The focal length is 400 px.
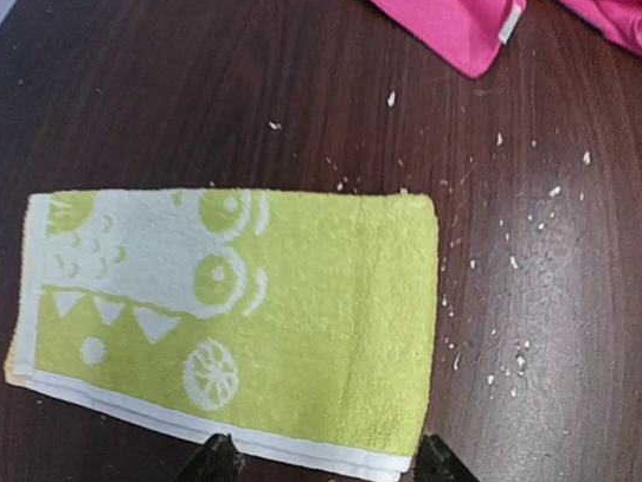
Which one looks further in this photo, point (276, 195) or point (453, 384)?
point (276, 195)

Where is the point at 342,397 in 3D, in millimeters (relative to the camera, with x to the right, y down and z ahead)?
(10, 68, 164)

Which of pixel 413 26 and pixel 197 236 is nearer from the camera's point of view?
pixel 197 236

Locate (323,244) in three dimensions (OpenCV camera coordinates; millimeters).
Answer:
(1, 2, 184)

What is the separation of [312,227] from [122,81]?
0.660ft

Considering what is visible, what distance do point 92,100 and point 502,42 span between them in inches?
11.47

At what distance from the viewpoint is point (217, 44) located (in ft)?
0.830

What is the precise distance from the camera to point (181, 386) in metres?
0.180

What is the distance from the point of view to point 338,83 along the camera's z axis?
225 millimetres

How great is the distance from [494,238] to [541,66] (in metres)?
0.122

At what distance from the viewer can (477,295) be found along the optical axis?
178 mm

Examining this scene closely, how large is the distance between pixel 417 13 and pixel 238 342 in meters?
0.227

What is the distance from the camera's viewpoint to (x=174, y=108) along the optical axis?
24.2 centimetres

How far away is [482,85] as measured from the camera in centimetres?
20.9

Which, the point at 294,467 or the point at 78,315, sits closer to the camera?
the point at 294,467

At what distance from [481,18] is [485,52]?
2.8 cm

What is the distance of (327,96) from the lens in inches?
8.76

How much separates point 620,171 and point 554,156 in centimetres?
4.3

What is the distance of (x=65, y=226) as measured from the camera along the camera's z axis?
8.21 inches

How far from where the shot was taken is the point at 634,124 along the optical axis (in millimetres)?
186

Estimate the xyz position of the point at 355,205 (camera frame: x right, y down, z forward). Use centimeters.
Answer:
(1.6, -1.6, 18.3)
